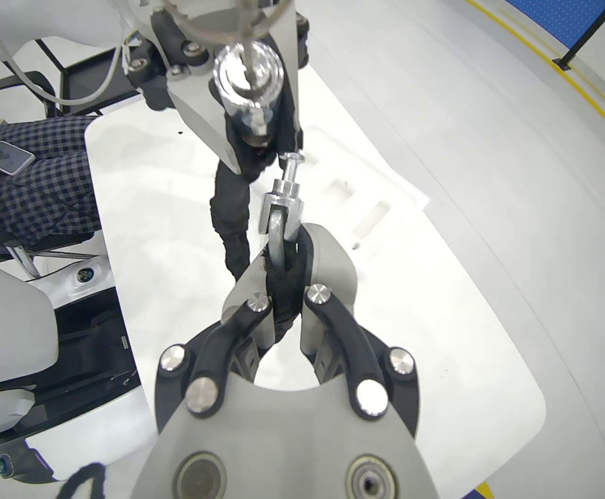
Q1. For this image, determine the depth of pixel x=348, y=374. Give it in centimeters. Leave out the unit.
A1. 6.2

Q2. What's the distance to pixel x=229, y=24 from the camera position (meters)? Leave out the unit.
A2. 0.106

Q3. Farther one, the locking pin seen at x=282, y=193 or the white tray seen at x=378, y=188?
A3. white tray

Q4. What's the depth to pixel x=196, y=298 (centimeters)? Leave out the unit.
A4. 40.2

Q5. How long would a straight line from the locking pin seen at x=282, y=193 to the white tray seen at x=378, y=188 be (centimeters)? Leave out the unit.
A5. 39.3

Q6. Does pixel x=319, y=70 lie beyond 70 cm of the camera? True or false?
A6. true

